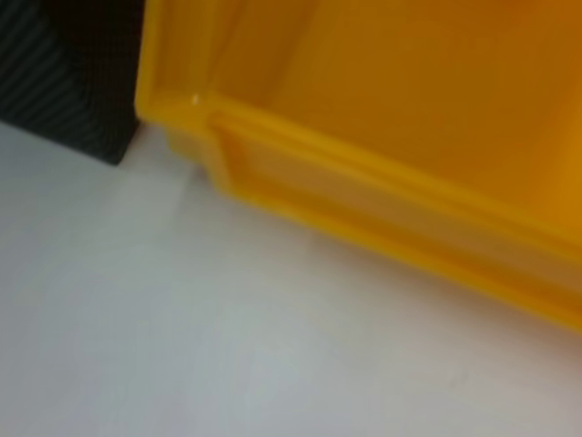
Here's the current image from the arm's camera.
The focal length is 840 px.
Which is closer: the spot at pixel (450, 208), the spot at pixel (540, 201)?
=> Should be the spot at pixel (450, 208).
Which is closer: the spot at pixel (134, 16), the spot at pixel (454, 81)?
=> Should be the spot at pixel (134, 16).
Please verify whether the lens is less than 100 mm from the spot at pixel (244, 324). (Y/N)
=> N
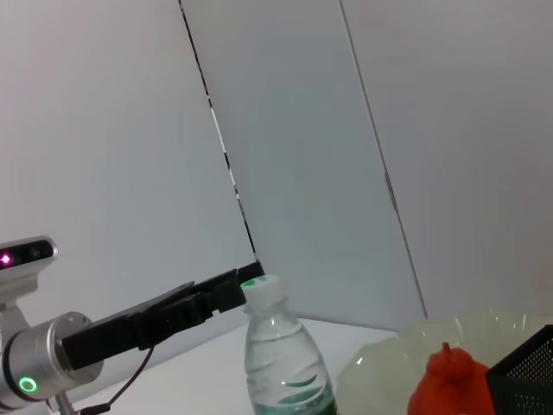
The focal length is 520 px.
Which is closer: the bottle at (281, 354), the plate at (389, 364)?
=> Should be the bottle.
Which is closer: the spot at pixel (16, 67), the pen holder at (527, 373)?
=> Should be the pen holder at (527, 373).
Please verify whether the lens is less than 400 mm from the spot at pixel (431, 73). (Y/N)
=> N
